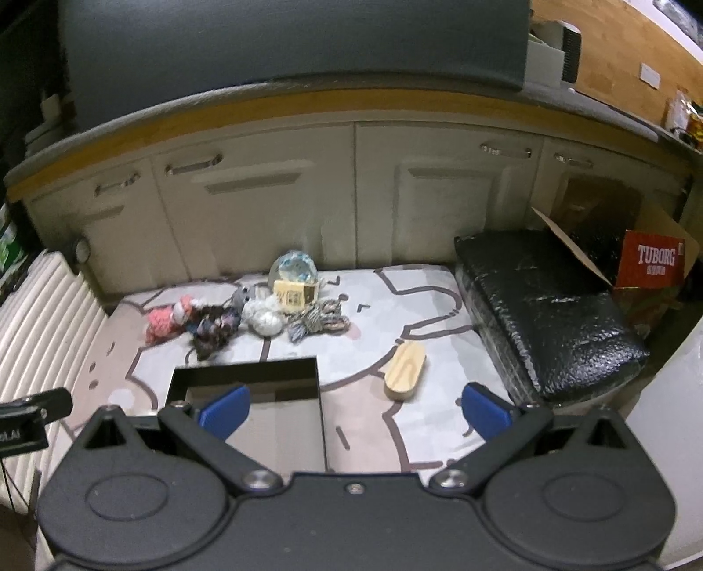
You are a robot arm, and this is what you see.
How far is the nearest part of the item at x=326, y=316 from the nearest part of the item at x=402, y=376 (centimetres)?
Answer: 10
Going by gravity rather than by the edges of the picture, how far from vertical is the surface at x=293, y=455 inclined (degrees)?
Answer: 89
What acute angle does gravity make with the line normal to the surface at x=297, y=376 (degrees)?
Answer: 86
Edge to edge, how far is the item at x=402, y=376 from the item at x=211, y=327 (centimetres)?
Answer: 24
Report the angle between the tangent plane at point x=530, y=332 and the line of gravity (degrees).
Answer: 82
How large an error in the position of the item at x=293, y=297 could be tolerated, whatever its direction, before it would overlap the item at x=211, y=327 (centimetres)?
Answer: 5
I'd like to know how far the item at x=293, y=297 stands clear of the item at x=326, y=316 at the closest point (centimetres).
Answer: 2
